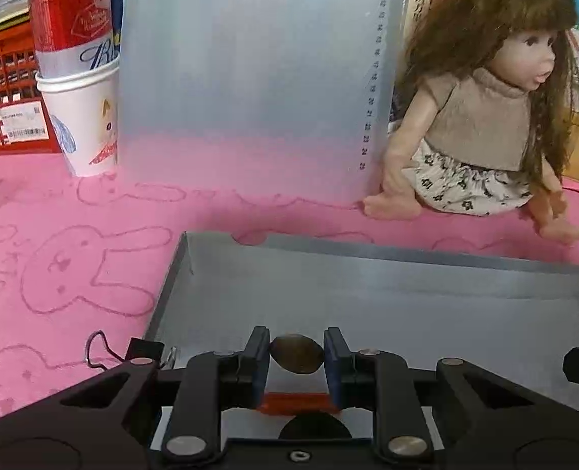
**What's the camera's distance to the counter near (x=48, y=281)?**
21.2 cm, roughly.

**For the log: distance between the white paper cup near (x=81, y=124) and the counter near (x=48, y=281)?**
Best guess: 13.3 cm.

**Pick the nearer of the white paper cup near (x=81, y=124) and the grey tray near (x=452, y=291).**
The grey tray, it seems.

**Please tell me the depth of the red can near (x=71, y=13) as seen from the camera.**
Roughly 20.3 cm.

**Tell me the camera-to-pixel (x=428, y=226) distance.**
It's roughly 28.4 cm from the lens.

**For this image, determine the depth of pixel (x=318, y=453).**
Somewhere near 5.8 cm.

